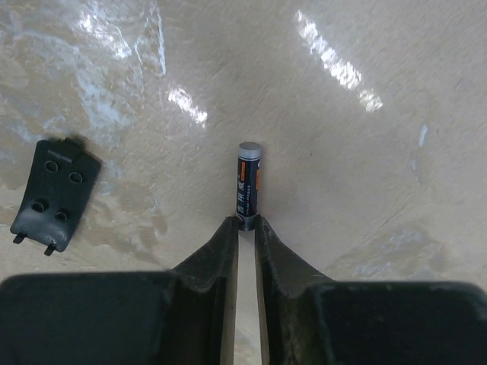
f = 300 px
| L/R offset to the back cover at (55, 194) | Left 9.3 centimetres |
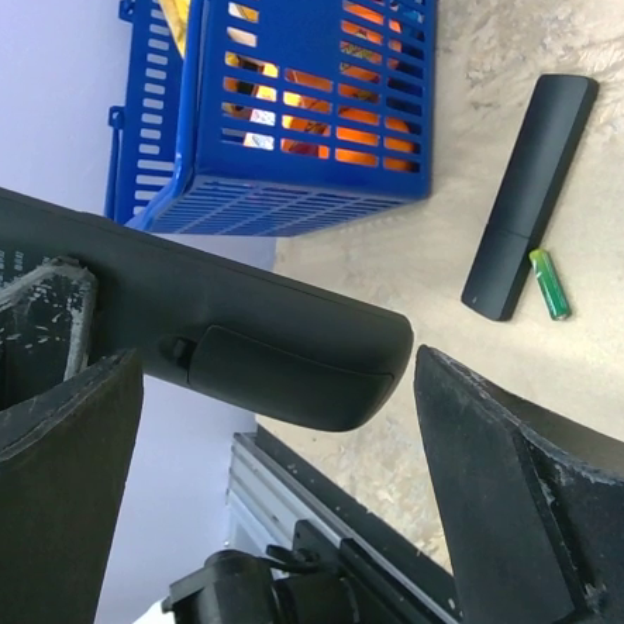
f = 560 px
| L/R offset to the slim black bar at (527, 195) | Right 14.9 centimetres |
